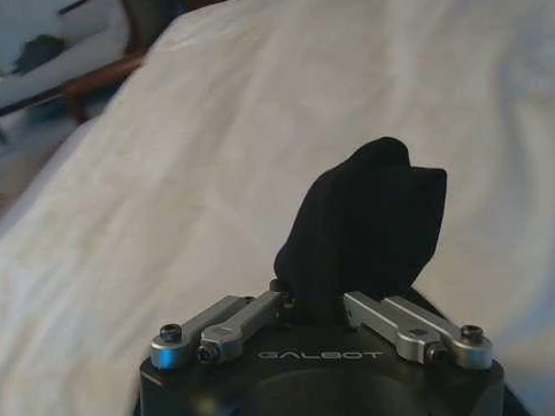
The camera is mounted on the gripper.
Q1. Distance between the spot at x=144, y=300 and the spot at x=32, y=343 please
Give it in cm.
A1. The distance is about 15.9 cm.

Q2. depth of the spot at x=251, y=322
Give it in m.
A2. Around 0.151 m.

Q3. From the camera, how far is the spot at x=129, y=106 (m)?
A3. I'd say 1.086 m.

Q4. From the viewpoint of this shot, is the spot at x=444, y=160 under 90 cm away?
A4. yes

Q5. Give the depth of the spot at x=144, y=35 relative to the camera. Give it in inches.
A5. I'd estimate 112.6 in.

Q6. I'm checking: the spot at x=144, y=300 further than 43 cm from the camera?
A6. yes

